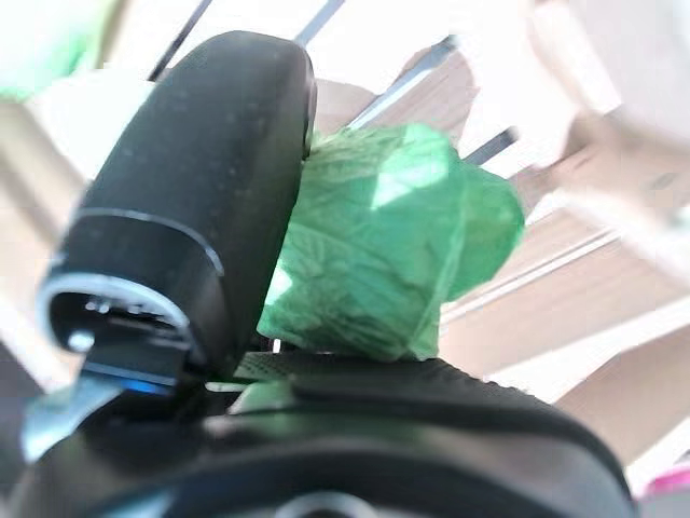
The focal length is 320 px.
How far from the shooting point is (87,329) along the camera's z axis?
0.049 metres

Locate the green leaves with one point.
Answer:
[376,260]
